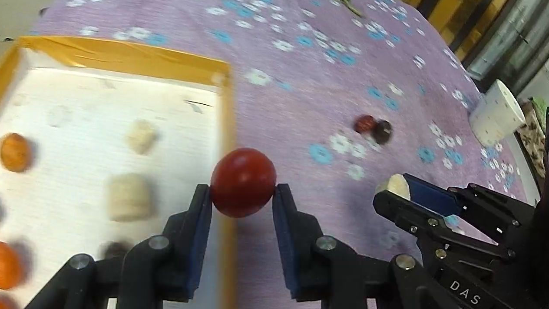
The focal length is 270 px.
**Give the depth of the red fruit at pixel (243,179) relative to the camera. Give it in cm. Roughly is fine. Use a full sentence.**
The red fruit at pixel (243,179) has a depth from the camera of 11 centimetres.

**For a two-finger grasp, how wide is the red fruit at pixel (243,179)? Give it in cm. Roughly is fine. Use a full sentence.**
Width-wise, the red fruit at pixel (243,179) comes in at 3 centimetres.

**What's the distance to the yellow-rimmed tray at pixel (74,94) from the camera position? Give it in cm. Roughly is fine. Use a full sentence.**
The yellow-rimmed tray at pixel (74,94) sits 22 centimetres from the camera.

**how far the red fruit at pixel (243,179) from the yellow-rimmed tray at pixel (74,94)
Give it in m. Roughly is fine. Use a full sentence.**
The red fruit at pixel (243,179) and the yellow-rimmed tray at pixel (74,94) sit about 0.20 metres from each other.

